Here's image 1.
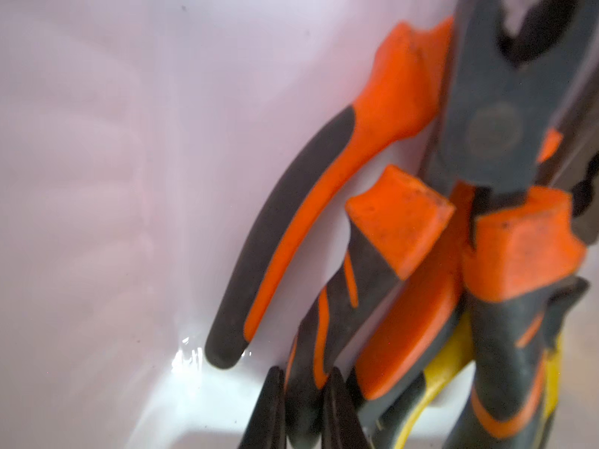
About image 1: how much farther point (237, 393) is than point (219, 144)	2.5 cm
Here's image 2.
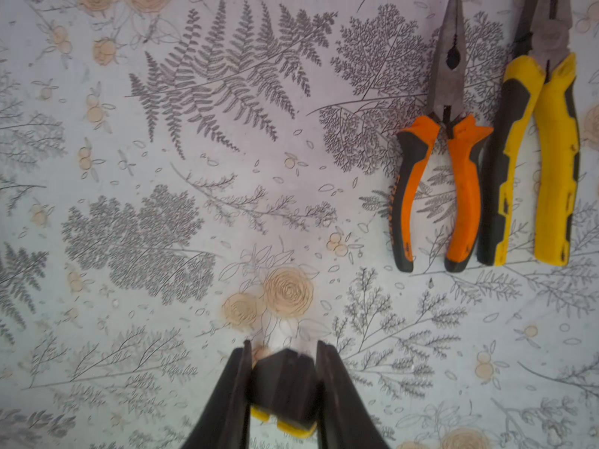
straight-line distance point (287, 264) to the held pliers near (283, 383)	11.9 cm
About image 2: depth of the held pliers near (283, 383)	7.8 cm
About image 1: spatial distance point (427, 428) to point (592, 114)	11.3 cm
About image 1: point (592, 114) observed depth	5.8 cm
